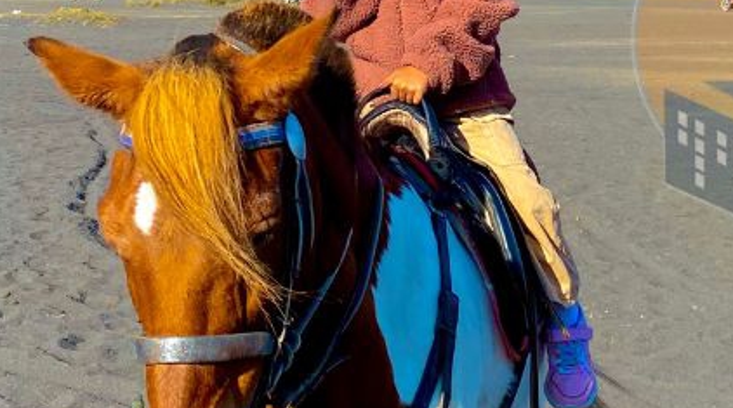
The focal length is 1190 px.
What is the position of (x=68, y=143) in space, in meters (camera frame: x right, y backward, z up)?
(-3.53, -14.52, 0.72)

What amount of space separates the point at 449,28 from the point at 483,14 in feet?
0.41

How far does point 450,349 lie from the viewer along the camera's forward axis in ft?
8.65

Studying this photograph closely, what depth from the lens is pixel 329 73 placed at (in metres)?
2.43

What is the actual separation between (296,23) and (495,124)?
4.00ft

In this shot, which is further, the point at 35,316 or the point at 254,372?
the point at 35,316

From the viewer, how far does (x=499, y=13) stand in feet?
11.0

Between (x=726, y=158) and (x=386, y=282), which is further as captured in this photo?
(x=726, y=158)

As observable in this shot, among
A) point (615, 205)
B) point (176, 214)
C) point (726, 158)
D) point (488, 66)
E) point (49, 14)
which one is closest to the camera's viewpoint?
point (176, 214)

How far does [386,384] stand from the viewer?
2.48m

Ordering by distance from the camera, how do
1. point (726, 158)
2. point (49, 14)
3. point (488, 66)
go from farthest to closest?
point (49, 14) > point (726, 158) > point (488, 66)

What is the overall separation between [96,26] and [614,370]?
96.5 feet

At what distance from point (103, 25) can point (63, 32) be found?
2338 mm

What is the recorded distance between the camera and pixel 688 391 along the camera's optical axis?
22.6 feet

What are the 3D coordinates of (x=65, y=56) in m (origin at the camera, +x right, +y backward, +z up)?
(-0.53, -2.14, 0.26)

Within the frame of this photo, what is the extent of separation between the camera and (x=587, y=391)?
3.65 metres

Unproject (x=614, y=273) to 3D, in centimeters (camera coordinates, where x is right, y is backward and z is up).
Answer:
(195, -925, -55)

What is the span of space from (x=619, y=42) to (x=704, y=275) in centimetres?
2193

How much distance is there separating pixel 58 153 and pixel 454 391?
11.7 meters

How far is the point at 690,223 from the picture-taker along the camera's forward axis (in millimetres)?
11017

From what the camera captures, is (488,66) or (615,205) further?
(615,205)

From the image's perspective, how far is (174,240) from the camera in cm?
195

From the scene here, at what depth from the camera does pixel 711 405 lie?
6673 mm
